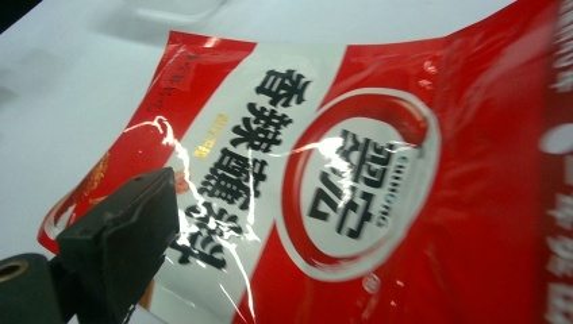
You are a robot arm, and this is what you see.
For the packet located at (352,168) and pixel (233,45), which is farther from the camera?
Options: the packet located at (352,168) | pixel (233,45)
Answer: pixel (233,45)
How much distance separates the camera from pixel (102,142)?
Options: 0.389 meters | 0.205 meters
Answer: 0.205 meters
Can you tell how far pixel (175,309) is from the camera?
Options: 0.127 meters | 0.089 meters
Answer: 0.127 meters
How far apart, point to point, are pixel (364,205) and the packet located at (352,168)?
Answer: 0.019 meters.
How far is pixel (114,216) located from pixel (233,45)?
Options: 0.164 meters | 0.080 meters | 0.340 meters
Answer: 0.164 meters
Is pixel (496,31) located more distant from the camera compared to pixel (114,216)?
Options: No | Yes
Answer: Yes
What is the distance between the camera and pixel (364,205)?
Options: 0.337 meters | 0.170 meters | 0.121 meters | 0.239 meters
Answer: 0.121 meters
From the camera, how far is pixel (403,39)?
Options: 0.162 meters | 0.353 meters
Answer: 0.162 meters
